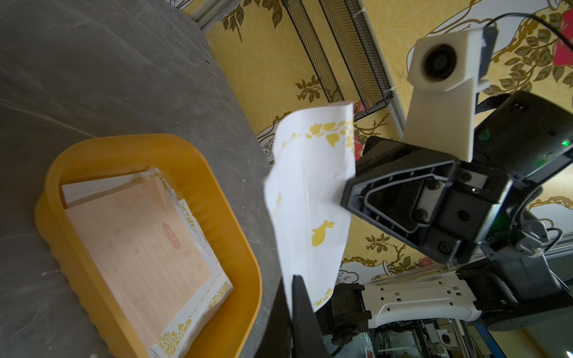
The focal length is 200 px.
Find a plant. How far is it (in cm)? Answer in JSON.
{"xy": [311, 87], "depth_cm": 62.1}
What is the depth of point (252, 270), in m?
0.292
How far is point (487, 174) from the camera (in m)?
0.119
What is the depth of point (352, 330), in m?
0.376
